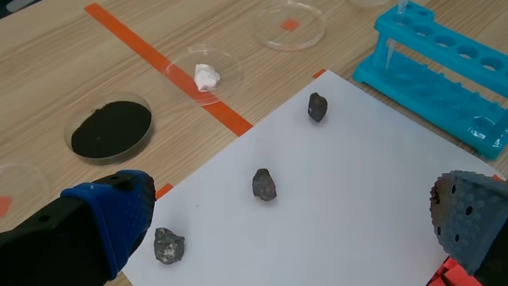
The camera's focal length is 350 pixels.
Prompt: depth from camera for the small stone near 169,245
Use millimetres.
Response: 267 mm, roughly.

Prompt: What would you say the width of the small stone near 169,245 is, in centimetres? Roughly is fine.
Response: Around 2 cm, I'd say.

